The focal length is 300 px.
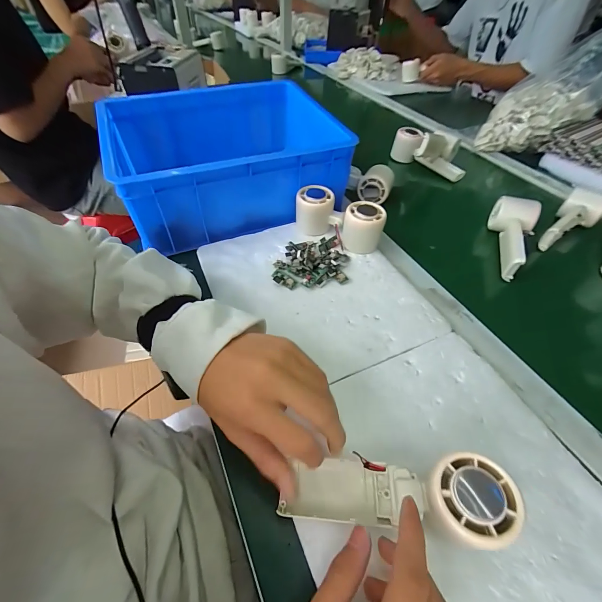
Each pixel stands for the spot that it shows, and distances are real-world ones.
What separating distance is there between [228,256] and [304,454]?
1.011 ft

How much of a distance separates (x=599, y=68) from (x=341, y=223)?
601mm

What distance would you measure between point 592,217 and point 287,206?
489 millimetres

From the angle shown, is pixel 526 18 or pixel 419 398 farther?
pixel 526 18

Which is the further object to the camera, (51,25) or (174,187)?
(51,25)

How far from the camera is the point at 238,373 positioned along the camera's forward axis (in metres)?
0.203

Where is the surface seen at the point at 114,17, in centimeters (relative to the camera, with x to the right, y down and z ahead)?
(-70.5, -106.1, 113.0)

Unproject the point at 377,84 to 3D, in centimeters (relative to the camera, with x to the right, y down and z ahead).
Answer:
(25.8, -73.8, 104.2)

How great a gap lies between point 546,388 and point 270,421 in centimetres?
30.8

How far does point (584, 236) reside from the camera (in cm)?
53.2

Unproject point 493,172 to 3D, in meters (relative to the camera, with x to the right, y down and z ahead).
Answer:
(0.453, -0.301, 0.721)

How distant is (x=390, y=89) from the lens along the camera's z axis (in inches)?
39.98

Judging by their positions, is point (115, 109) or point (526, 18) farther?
point (526, 18)

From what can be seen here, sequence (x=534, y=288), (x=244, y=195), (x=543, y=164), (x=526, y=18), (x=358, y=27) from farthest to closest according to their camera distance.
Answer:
(x=358, y=27) > (x=526, y=18) > (x=543, y=164) > (x=534, y=288) > (x=244, y=195)

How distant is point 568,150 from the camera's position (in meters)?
0.621

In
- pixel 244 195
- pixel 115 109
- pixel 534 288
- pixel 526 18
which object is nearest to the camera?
pixel 244 195

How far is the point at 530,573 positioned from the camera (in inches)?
8.41

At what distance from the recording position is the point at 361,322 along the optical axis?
359 mm

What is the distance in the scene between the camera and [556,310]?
0.593m

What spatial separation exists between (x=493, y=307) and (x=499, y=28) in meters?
0.954

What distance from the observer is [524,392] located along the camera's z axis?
318mm

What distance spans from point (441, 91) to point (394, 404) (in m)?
1.153

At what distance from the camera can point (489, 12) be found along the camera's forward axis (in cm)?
99.0
